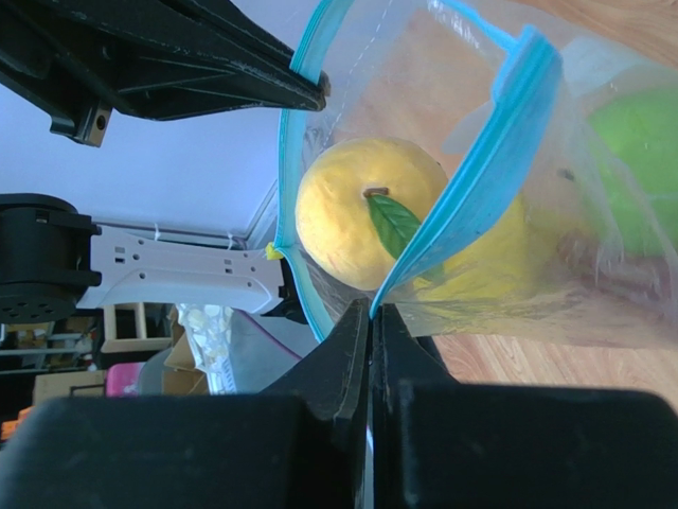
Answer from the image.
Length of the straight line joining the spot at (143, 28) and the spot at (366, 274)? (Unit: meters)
0.124

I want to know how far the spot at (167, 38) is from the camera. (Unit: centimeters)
15.4

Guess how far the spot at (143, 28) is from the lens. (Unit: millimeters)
149

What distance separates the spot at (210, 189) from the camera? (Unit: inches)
32.7

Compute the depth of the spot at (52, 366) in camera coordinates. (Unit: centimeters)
441.5

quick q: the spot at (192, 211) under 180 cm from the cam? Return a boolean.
True

